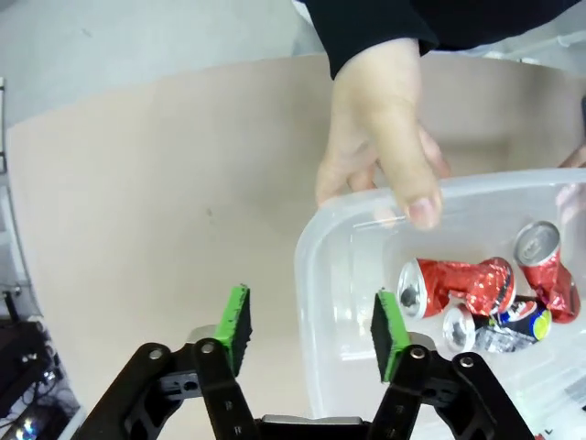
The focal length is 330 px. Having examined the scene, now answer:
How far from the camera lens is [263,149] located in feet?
1.23

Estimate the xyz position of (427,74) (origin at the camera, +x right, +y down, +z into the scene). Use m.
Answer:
(0.166, -0.185, 0.358)

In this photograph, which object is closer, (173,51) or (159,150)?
(159,150)

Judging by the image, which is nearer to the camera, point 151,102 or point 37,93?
point 151,102

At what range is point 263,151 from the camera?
1.228 feet

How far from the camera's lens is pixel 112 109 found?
357 mm

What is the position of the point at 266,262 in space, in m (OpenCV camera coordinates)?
(-0.032, 0.046, 0.401)

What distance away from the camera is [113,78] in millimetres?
1115

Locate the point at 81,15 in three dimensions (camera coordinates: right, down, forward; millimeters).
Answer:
(-937, -931, 1044)

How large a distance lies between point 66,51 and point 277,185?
1398 mm

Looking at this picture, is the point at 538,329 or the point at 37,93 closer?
the point at 538,329

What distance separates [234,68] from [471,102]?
0.978 feet

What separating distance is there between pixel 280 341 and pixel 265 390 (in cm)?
8.9

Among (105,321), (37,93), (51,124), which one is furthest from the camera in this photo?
(37,93)

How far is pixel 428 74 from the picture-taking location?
35.8cm

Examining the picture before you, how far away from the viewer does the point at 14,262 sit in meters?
1.21

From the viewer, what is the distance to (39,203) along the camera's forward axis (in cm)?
37.8

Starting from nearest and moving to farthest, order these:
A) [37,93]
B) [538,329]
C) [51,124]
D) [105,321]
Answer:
1. [538,329]
2. [51,124]
3. [105,321]
4. [37,93]

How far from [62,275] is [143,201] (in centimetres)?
18.4

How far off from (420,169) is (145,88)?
345 mm

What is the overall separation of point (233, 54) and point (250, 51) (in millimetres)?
66

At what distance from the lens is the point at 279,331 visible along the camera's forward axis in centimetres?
42.2

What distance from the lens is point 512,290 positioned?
0.769 feet
